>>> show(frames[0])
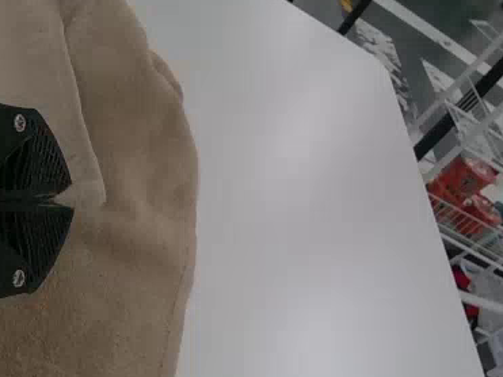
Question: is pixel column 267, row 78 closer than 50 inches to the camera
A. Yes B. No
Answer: A. Yes

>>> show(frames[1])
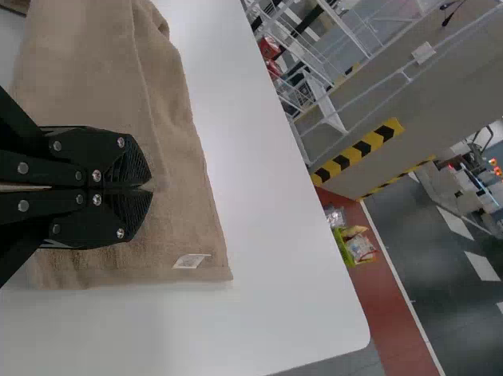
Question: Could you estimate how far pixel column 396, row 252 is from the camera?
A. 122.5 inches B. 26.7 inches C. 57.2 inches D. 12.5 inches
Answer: A. 122.5 inches

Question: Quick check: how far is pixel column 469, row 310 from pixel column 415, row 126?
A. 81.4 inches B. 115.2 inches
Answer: B. 115.2 inches

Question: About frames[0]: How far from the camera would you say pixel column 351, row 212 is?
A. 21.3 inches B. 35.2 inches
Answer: A. 21.3 inches

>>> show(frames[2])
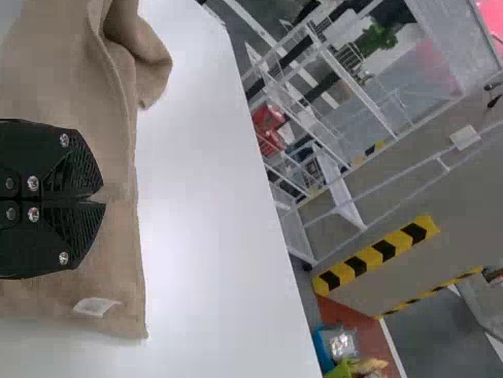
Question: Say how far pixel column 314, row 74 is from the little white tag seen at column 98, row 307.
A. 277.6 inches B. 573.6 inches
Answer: A. 277.6 inches

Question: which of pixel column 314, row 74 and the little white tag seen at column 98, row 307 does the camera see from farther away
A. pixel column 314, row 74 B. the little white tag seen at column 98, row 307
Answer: A. pixel column 314, row 74

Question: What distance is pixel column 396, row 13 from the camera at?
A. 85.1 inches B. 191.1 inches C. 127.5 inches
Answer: A. 85.1 inches

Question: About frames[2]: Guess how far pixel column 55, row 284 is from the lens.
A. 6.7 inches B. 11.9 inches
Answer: B. 11.9 inches

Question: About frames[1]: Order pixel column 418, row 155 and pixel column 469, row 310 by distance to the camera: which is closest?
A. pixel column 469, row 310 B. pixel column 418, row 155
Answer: B. pixel column 418, row 155

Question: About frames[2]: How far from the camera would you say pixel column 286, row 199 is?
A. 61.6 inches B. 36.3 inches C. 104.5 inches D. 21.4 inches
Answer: C. 104.5 inches

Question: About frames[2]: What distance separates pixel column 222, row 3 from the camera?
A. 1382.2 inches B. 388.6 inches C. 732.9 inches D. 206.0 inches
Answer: D. 206.0 inches

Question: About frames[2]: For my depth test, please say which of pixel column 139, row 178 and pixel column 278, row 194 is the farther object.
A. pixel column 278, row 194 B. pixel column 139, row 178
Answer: A. pixel column 278, row 194

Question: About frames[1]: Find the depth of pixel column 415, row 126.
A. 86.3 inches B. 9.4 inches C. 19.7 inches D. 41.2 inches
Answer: A. 86.3 inches

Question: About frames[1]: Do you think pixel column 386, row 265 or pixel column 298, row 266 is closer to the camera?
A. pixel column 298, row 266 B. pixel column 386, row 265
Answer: A. pixel column 298, row 266

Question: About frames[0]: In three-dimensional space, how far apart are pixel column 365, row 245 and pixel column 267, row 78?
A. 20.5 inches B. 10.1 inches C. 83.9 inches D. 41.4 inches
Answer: B. 10.1 inches

